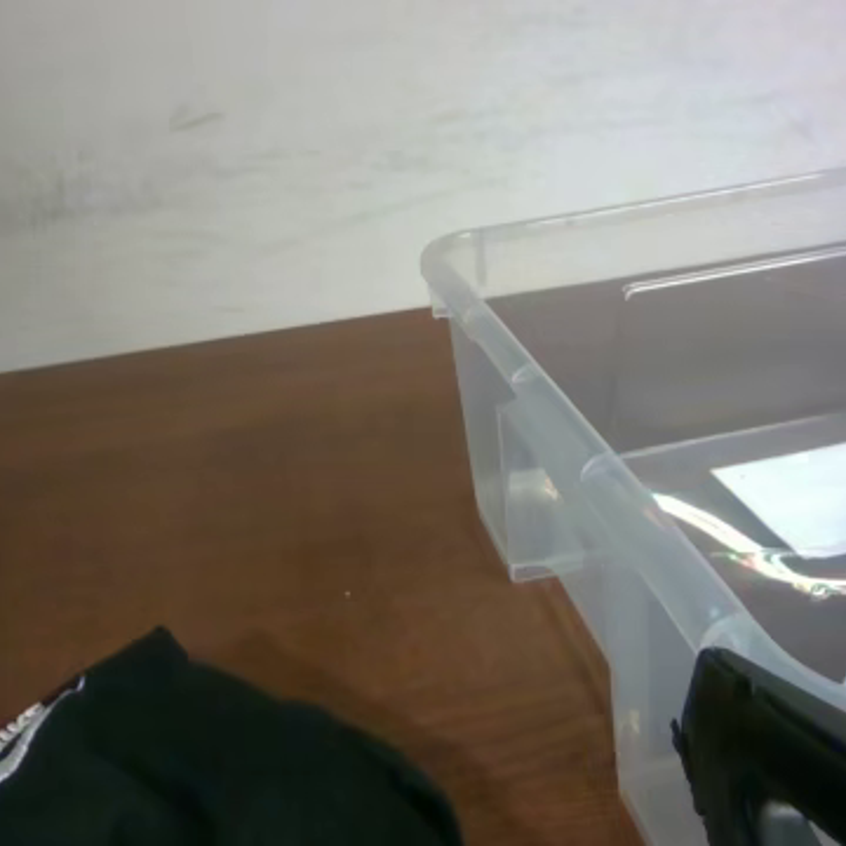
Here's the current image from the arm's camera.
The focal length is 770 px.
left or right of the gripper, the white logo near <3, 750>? Left
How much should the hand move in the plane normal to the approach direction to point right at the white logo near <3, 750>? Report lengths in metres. 0.098 metres left, 0.121 metres down
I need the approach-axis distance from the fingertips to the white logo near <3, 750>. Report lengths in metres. About 0.095 metres
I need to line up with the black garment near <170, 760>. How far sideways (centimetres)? 4.7 centimetres left
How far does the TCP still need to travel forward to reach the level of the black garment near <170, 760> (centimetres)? About 9.6 centimetres
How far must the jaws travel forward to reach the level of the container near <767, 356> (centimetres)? About 28.8 centimetres
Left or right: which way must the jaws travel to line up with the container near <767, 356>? Right
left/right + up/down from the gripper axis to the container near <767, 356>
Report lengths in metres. 0.224 metres right, 0.064 metres down
